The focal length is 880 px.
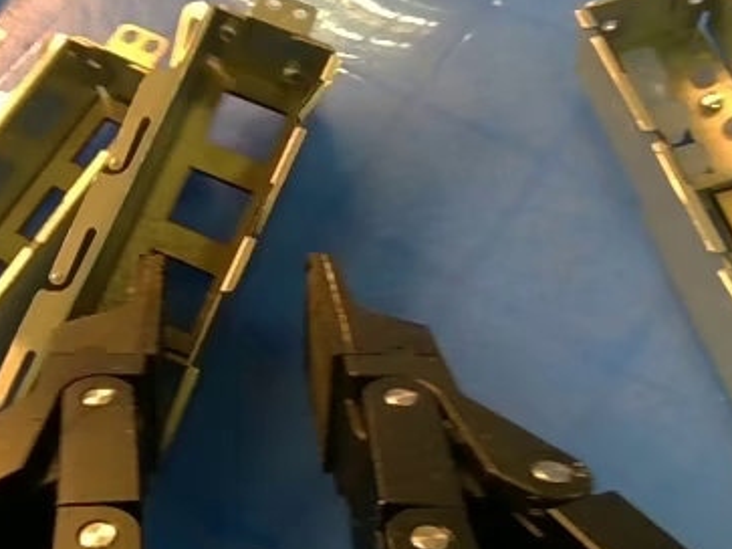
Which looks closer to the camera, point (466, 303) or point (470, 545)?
point (470, 545)

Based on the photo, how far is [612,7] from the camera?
17.6 centimetres

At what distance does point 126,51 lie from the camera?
0.592ft

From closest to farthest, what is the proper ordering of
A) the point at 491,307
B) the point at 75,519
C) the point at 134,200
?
1. the point at 75,519
2. the point at 134,200
3. the point at 491,307

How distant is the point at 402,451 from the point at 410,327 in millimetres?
31

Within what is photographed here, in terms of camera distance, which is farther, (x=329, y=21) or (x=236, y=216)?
(x=329, y=21)

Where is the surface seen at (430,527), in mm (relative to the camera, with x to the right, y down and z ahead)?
(6, 24, 87)

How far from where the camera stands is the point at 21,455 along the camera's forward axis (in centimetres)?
9.1

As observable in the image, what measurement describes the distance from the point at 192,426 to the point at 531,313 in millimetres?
66

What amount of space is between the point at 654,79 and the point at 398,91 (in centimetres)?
5.0

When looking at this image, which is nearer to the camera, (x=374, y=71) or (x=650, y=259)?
(x=650, y=259)

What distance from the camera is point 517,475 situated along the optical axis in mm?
99

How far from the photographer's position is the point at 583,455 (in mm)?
158

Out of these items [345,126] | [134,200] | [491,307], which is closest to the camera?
[134,200]

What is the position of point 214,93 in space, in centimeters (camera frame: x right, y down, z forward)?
(-2.8, -3.4, 16.2)

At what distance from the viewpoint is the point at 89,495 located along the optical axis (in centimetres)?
8.4

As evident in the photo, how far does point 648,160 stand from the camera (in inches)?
6.41

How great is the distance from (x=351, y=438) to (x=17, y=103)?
11.1cm

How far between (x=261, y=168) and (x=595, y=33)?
66mm

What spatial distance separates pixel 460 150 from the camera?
0.619 feet

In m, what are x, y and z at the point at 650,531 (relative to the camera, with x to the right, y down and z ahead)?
(0.027, 0.025, 0.092)

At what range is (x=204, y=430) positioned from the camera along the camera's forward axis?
16.4 cm

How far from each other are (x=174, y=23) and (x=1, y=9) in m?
0.050
